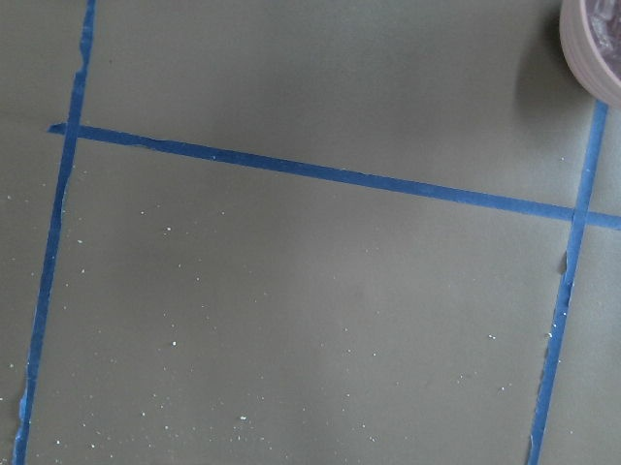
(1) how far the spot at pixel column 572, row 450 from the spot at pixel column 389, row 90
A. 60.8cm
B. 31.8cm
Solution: B
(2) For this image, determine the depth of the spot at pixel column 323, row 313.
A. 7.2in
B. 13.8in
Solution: B
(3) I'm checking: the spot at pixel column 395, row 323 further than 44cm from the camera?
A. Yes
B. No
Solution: B
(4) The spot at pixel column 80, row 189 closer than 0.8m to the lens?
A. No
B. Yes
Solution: B
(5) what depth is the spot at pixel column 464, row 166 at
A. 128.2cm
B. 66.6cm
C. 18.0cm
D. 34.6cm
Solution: D
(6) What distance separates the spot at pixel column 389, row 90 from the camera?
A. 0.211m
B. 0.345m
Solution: B
